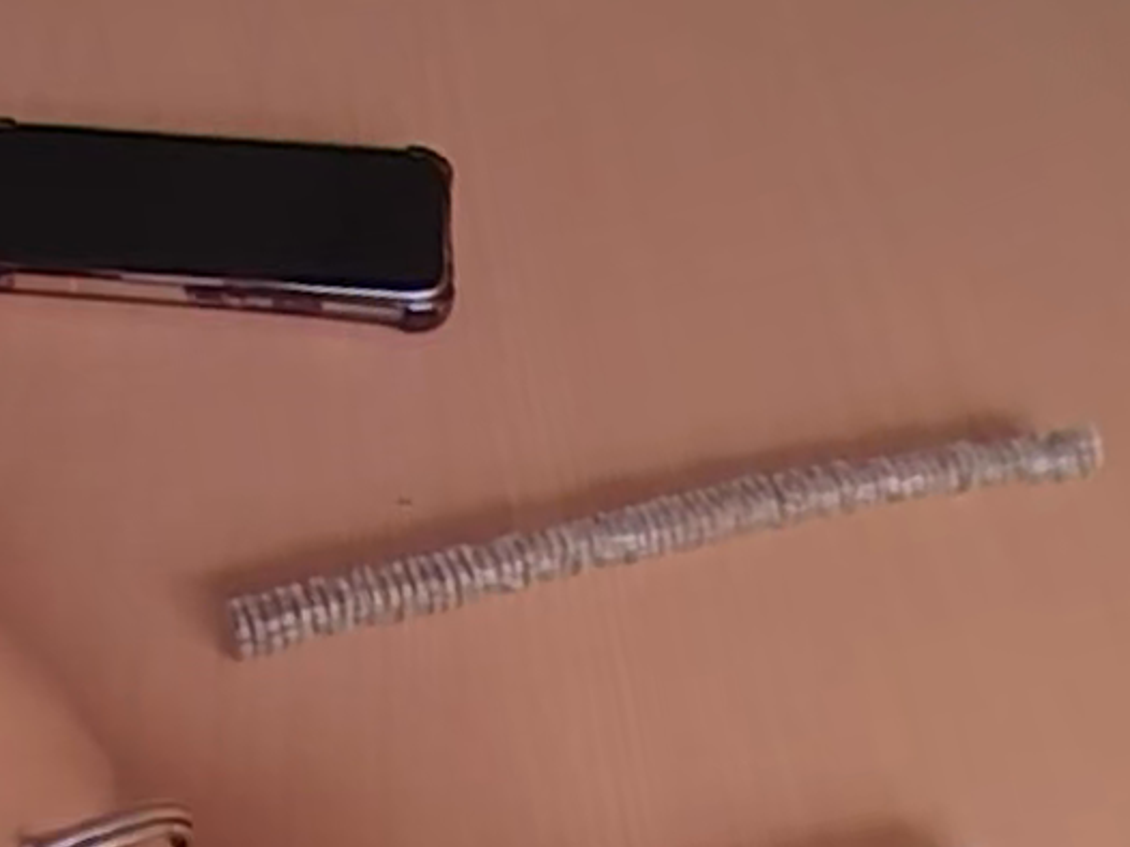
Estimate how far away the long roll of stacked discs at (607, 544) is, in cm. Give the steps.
Endpoints: (224, 622), (1095, 433)
Actual span: about 24.8 cm
Apparent span = sqrt((1095 - 224)^2 + (622 - 433)^2) = 891 px
Focal length: about 1470 px
Distance from the camera = focal length * actual span / apparent span = 1470 * 24.8 / 891 = 40.9 cm
